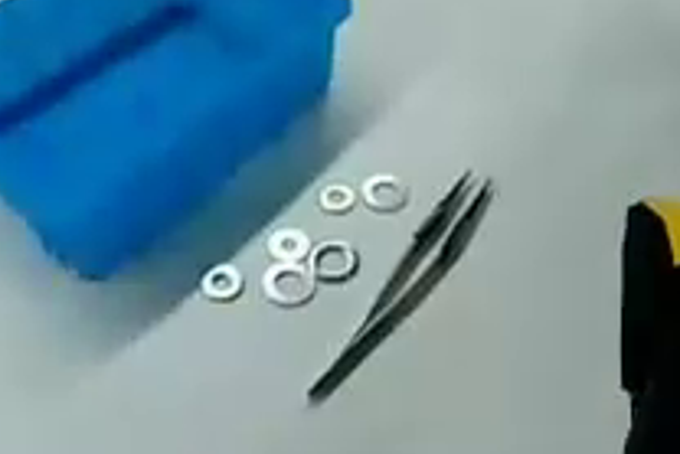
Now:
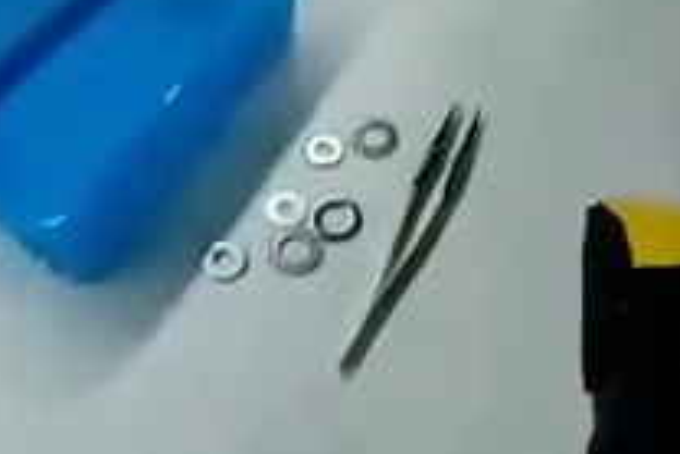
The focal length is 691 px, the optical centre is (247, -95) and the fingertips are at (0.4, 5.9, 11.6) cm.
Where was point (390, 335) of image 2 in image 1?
[365, 373]
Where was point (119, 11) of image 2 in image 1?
[170, 42]
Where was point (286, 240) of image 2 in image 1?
[283, 273]
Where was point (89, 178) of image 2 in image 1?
[114, 189]
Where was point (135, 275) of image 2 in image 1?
[139, 283]
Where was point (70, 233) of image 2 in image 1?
[85, 236]
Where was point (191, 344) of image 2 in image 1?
[180, 354]
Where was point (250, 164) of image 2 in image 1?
[264, 200]
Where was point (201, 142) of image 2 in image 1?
[222, 172]
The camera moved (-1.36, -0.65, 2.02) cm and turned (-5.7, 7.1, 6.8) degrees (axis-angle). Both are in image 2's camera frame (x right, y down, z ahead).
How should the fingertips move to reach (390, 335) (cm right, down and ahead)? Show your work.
In image 1: (365, 373)
Lens distortion: too large to triangulate
Depth by eye ≈ 18.9 cm
Right of the camera ≈ 4.6 cm
Down from the camera ≈ 14.0 cm
From the fingertips = (right, down, depth) − fingertips = (4.6, 14.0, 18.9) − (0.4, 5.9, 11.6) = (4.2, 8.1, 7.3) cm
Is that point where the fingertips would close? no
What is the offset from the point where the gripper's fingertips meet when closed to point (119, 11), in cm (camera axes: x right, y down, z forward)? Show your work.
In image 1: (170, 42)
Lens distortion: too large to triangulate
Depth by eye ≈ 32.6 cm
Right of the camera ≈ -6.2 cm
Down from the camera ≈ 5.1 cm
From the fingertips = (right, down, depth) − fingertips = (-6.2, 5.1, 32.6) − (0.4, 5.9, 11.6) = (-6.6, -0.8, 21.0) cm
Is that point where the fingertips would close? no
